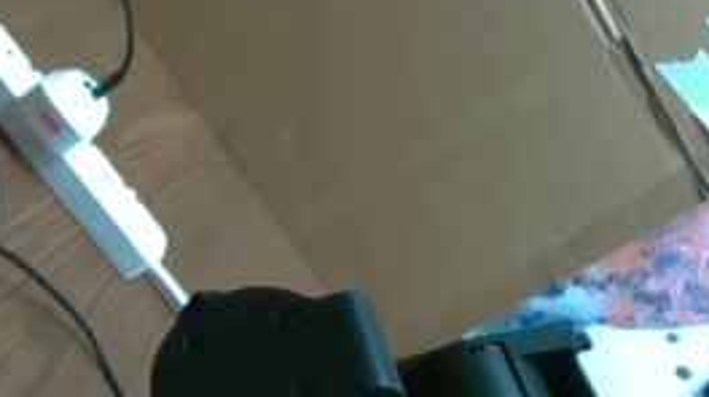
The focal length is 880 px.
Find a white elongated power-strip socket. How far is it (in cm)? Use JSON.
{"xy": [44, 105], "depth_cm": 57.7}
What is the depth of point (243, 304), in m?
0.262
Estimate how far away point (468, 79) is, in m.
0.972
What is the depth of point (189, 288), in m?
0.729
